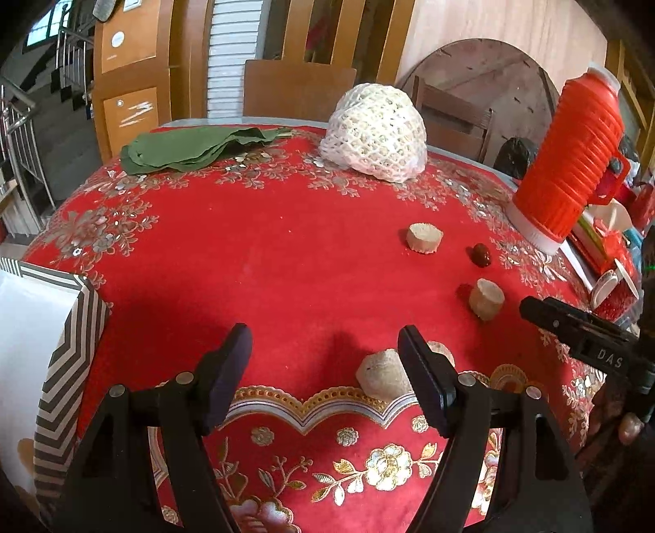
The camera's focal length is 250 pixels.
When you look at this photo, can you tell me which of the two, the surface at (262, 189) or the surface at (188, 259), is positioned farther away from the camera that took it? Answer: surface at (262, 189)
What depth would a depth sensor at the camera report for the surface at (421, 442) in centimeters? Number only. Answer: 11.3
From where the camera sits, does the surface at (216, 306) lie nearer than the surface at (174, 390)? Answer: No.
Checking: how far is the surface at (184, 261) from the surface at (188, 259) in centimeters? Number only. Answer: 0.3
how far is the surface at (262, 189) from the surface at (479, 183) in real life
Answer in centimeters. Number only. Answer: 41.7
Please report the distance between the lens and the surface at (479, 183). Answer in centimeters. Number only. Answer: 41.4
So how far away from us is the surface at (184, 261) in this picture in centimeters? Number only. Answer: 17.4
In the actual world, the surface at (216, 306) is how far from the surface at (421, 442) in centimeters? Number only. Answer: 15.4
